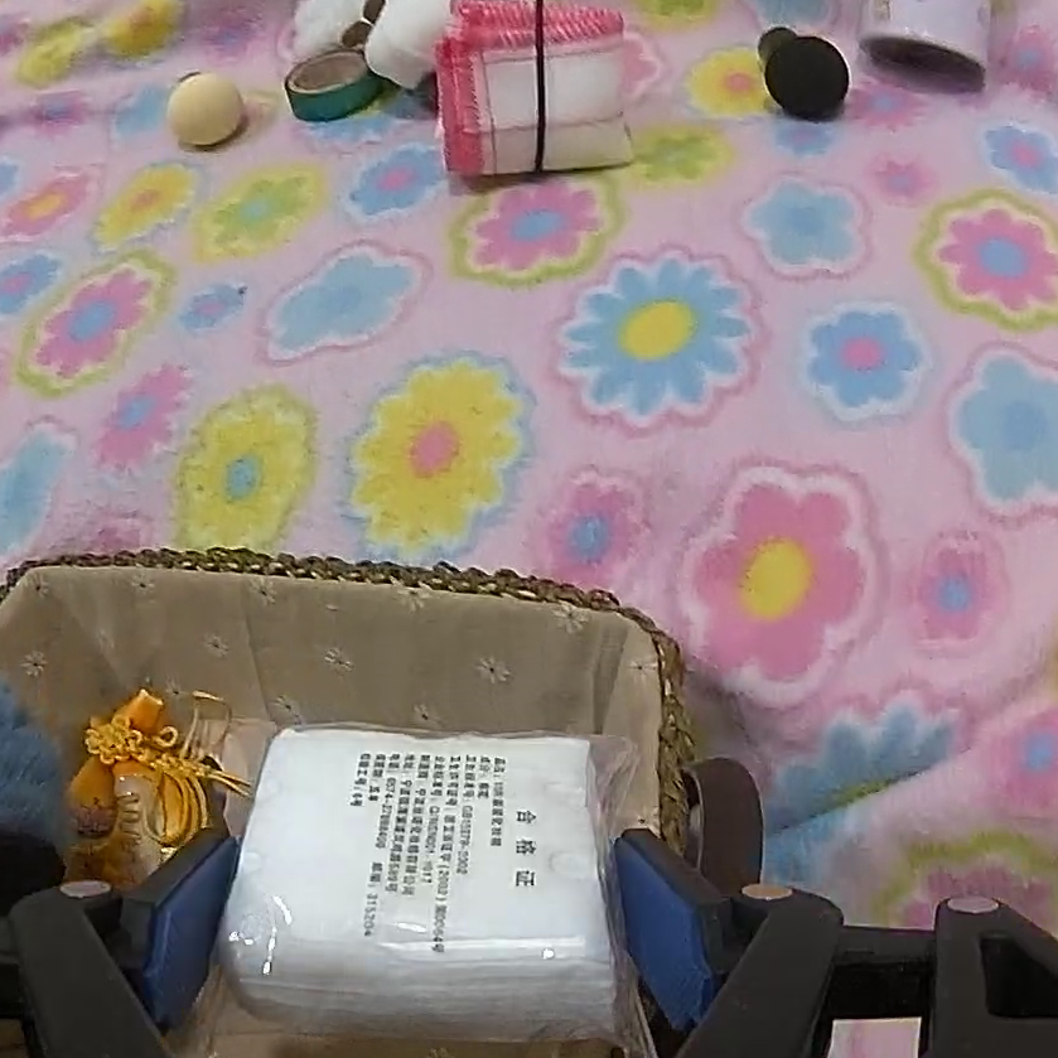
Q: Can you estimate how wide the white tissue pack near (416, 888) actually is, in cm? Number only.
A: 5.1
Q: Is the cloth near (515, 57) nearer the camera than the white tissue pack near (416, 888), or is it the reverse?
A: white tissue pack
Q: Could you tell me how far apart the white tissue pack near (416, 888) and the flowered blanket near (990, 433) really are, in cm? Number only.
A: 23.0
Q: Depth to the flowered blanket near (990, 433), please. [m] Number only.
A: 0.245
